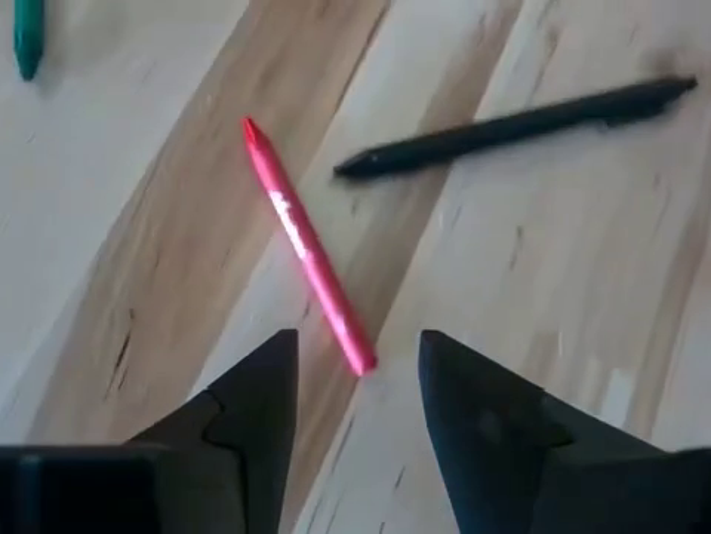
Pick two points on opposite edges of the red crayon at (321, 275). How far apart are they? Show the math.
Actual size: about 8.7 cm
Opposite edges: (246, 119), (368, 372)
Size in the image = sqrt((368 - 246)^2 + (372 - 119)^2) = 281 px
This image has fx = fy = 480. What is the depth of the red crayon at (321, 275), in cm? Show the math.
Distance from the camera = focal length * actual size / size in the image = 480 * 8.7 / 281 = 14.9 cm
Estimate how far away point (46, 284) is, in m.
0.136
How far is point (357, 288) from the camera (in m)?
0.150
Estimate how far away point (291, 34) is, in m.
0.162
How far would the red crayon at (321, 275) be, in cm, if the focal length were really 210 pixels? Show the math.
Distance from the camera = focal length * actual size / size in the image = 210 * 8.7 / 281 = 6.5 cm
